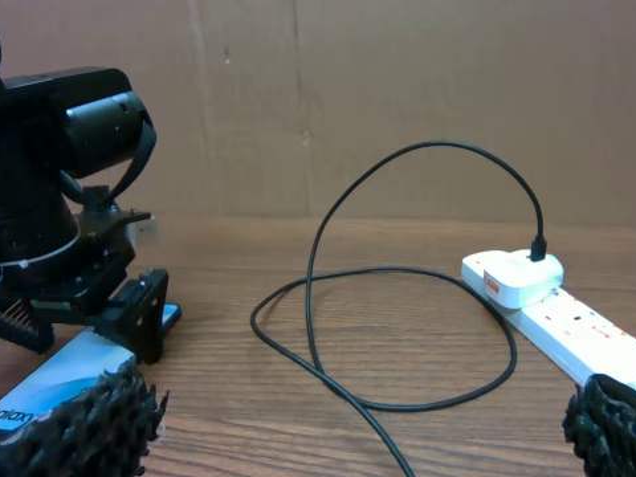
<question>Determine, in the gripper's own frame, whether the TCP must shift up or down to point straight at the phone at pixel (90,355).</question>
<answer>Down.</answer>
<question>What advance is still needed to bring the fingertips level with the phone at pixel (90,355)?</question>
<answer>21.8 centimeters.</answer>
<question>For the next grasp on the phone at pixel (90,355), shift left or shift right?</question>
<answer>Left.</answer>
